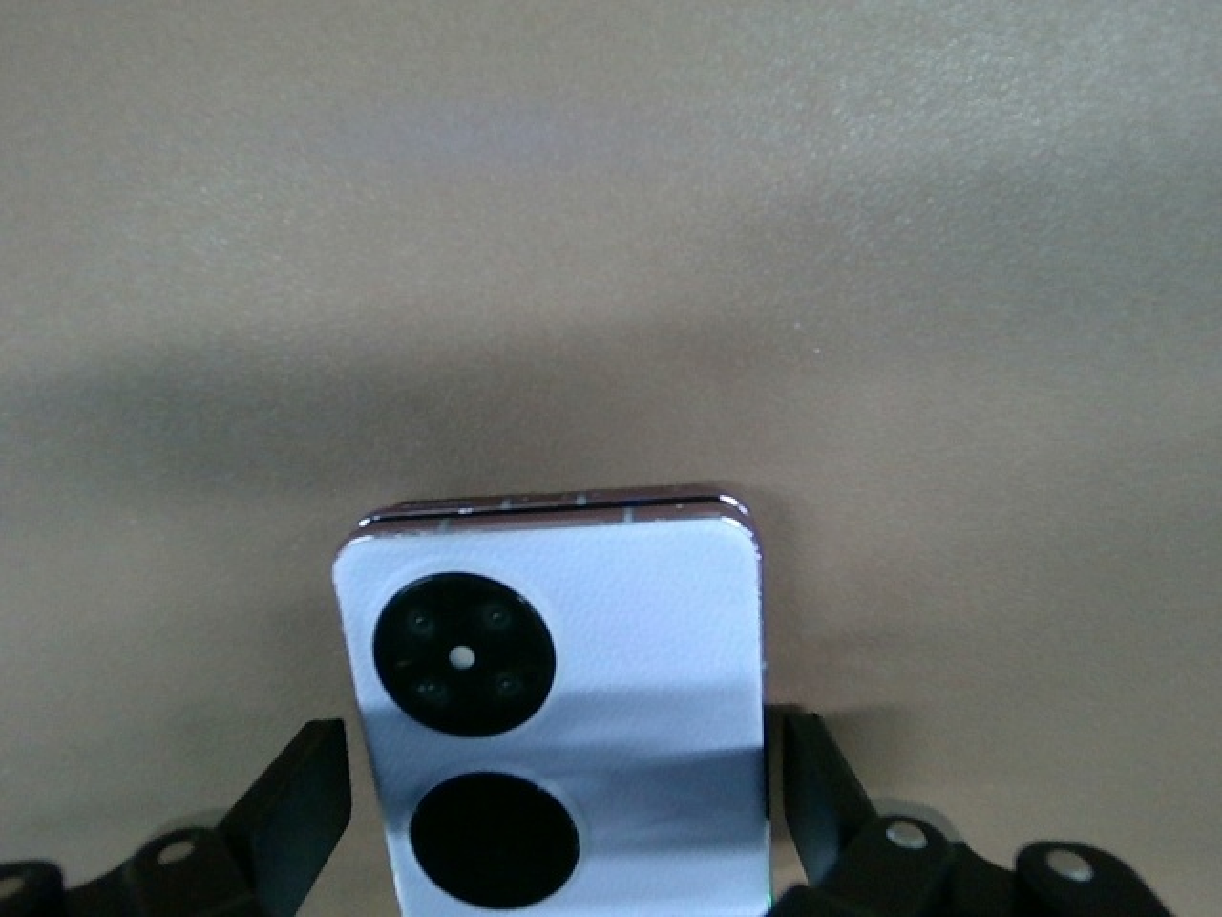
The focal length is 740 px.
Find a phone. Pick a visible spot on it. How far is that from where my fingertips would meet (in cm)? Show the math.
Where the fingertips would meet: pixel (566, 730), depth ≈ 16.4 cm
Phone: pixel (558, 648), depth ≈ 12.3 cm
Forward = object depth - fingertip depth = 12.3 - 16.4 = -4.1 cm
Right of the fingertips ≈ 0.1 cm
Down from the fingertips ≈ -2.9 cm
Straight-line distance = sqrt(forward^2 + right^2 + down^2) = sqrt((-4.1)^2 + 0.1^2 + (-2.9)^2) = 5.0 cm
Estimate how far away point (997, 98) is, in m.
0.113
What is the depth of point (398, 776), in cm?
13.0
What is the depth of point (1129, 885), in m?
0.092
